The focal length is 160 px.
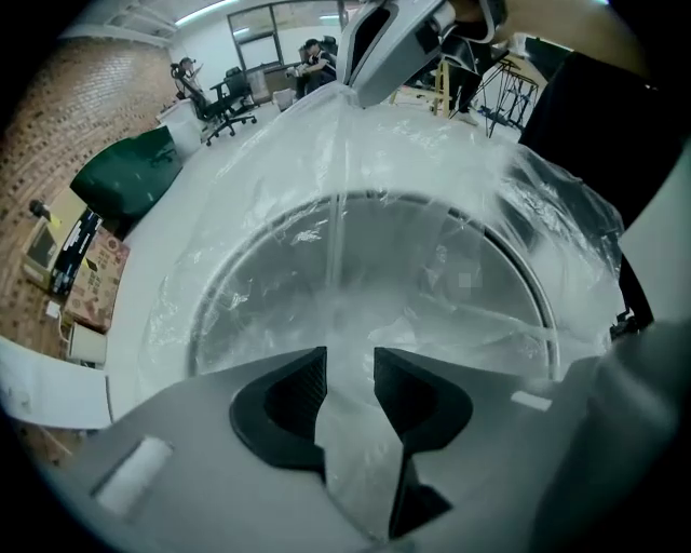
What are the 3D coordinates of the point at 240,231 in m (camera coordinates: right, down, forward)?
(-0.398, -0.147, 0.527)

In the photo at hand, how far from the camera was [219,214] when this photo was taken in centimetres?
59.7

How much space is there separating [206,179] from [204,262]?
32.19 inches

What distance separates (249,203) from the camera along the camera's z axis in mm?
603

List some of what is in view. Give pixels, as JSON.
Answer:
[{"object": "basket", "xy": [544, 312]}, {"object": "bag", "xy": [455, 161]}]

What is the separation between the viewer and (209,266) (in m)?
0.468

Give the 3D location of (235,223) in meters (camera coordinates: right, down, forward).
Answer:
(-0.443, -0.192, 0.554)

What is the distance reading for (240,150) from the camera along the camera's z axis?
0.975 meters

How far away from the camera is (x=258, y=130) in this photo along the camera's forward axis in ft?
3.955

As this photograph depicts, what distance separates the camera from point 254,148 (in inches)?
36.94

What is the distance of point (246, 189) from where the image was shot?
661 millimetres

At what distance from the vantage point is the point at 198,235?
21.66 inches
